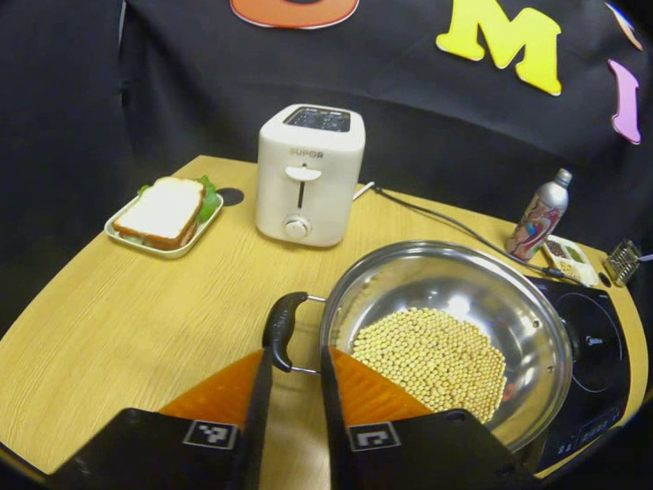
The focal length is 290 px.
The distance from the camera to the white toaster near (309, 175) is 277 mm.
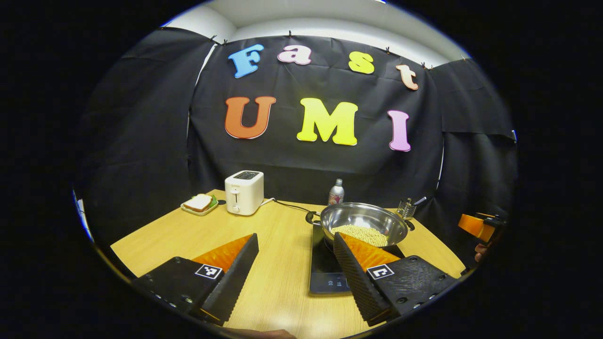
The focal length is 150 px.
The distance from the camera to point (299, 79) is 754 mm.
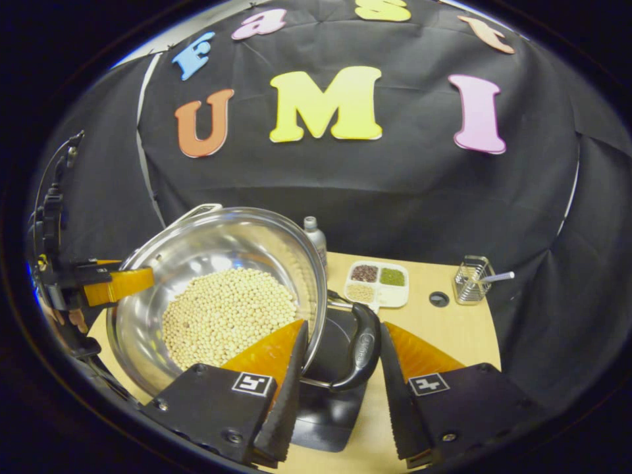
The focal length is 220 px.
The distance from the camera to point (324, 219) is 746 mm.
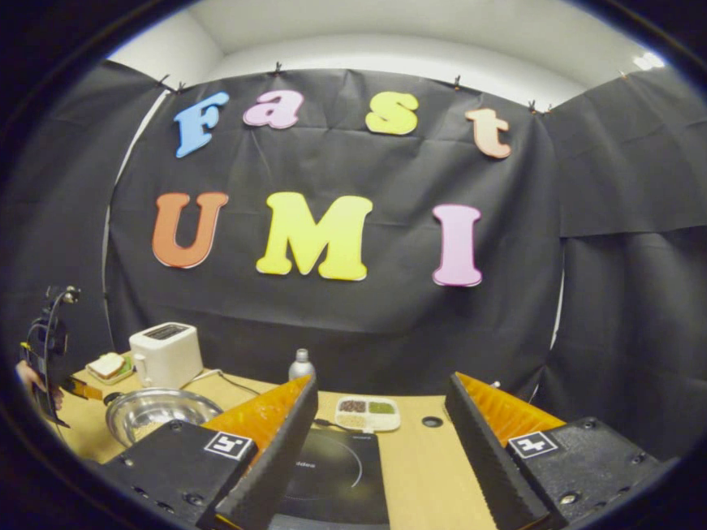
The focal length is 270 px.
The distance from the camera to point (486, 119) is 846 mm.
